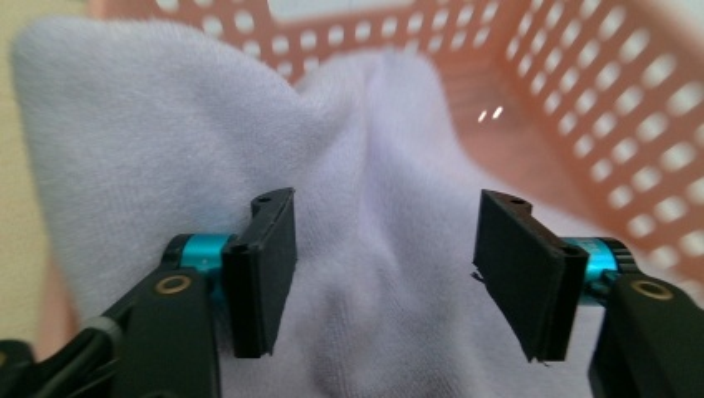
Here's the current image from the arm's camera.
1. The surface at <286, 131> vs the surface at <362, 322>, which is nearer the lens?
The surface at <286, 131>
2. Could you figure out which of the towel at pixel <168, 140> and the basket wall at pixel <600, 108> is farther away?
The basket wall
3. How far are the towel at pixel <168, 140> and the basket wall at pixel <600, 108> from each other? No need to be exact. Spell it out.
Two hundred twenty-eight millimetres
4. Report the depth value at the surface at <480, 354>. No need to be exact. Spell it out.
One hundred sixty-four millimetres
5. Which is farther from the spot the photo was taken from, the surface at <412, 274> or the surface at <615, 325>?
The surface at <412, 274>
